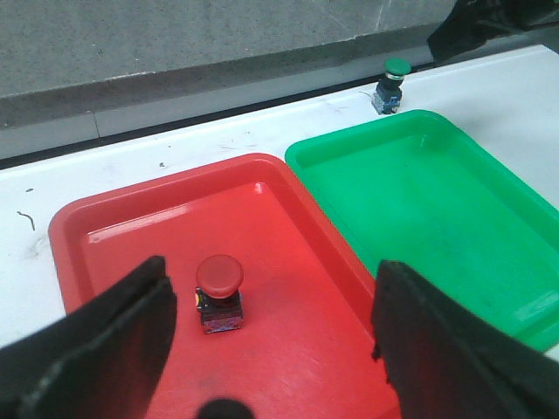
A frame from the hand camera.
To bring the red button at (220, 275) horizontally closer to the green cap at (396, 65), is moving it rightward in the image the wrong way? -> no
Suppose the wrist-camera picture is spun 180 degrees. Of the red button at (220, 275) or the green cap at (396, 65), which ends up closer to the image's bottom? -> the green cap
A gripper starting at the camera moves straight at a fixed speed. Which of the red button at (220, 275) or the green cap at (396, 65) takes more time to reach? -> the green cap
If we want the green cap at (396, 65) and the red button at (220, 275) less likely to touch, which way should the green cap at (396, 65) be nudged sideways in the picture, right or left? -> right
